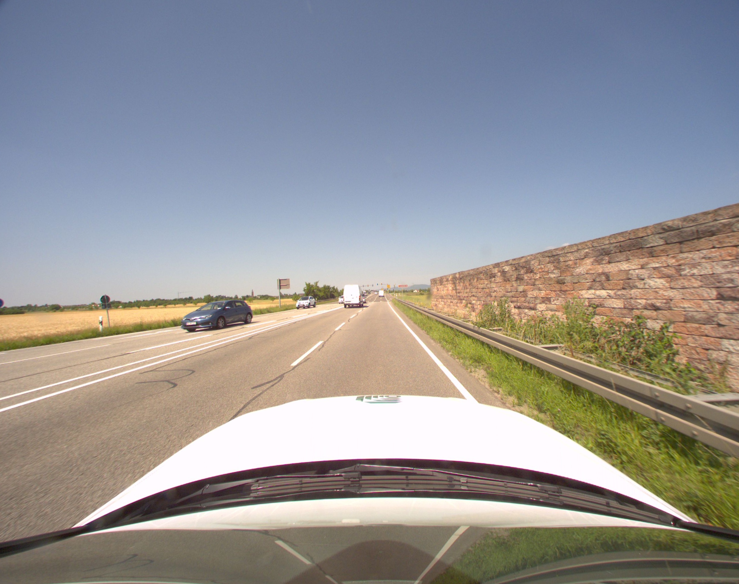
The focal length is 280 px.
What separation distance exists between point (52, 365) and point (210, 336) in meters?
4.54

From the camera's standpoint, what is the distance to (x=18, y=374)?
6.15m

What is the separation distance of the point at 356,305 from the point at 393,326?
19.0m

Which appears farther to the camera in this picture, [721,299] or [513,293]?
[513,293]

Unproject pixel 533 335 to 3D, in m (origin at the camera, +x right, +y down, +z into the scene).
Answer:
(2.79, 0.78, 4.85)

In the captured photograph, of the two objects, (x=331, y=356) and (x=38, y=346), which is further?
(x=38, y=346)

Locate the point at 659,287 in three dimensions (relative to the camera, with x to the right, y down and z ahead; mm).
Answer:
(4140, -36, 4021)

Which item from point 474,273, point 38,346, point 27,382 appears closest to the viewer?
point 27,382

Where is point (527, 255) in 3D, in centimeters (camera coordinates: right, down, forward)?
(396, -90, 715)

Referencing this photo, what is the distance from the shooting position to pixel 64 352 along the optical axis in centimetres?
971

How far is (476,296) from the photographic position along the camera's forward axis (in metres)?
10.5

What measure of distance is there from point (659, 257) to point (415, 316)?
1288 cm

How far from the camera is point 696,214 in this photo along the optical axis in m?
3.52

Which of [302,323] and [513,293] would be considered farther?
[302,323]

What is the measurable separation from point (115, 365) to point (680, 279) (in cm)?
1082

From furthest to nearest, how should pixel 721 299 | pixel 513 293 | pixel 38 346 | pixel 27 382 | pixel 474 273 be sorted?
1. pixel 38 346
2. pixel 474 273
3. pixel 513 293
4. pixel 27 382
5. pixel 721 299

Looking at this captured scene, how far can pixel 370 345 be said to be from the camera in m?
8.13

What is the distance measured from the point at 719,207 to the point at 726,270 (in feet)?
2.45

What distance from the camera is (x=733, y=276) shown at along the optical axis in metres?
3.19

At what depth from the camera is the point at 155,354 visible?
25.3 feet

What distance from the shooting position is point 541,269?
660 centimetres

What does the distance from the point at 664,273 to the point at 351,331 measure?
30.4ft

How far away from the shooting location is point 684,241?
370 centimetres
